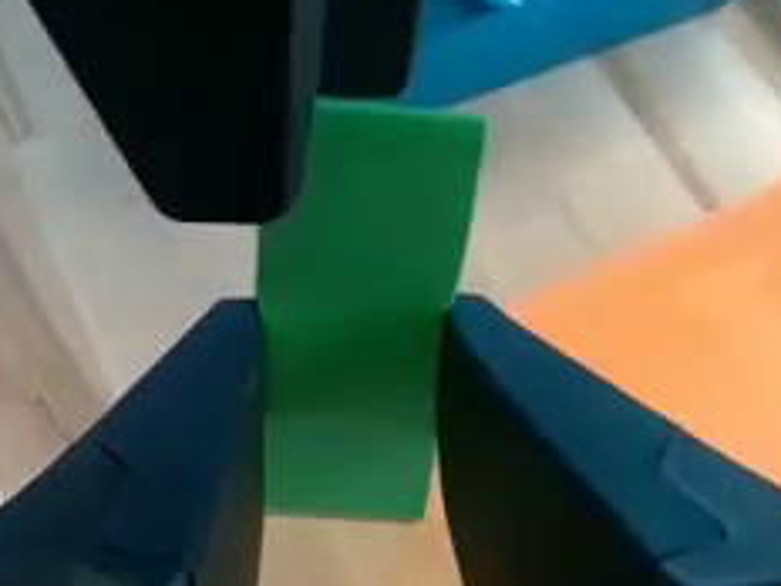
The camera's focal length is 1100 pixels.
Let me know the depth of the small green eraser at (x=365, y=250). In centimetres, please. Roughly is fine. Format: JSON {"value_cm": 10}
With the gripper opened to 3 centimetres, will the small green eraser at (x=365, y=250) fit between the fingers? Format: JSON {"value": true}
